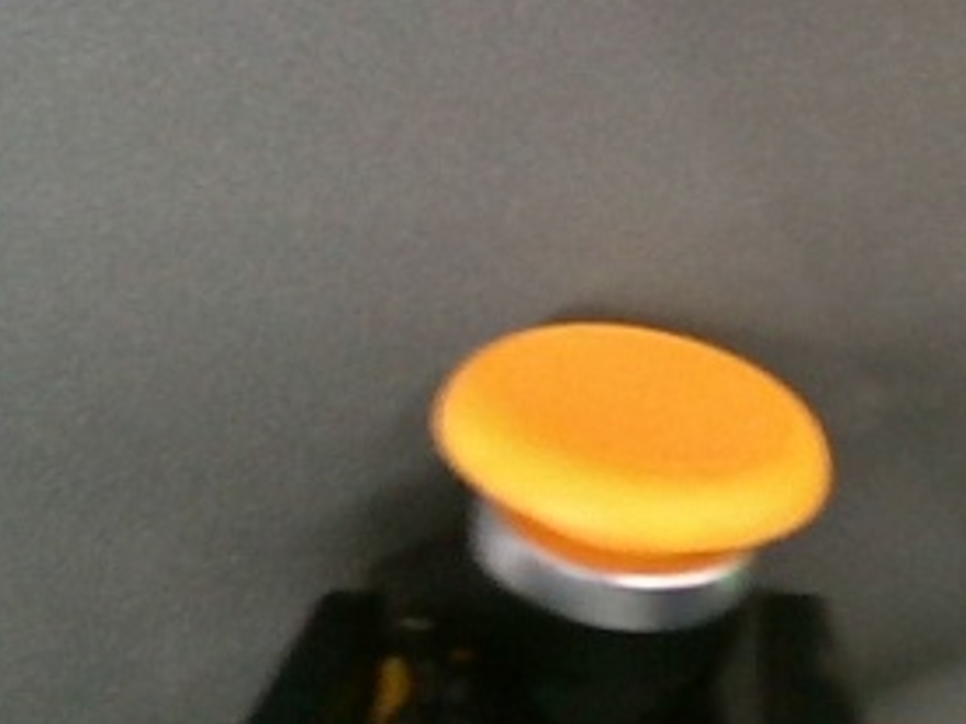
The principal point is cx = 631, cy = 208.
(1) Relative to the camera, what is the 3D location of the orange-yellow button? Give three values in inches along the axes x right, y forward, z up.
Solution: (0.0, 5.1, -0.9)
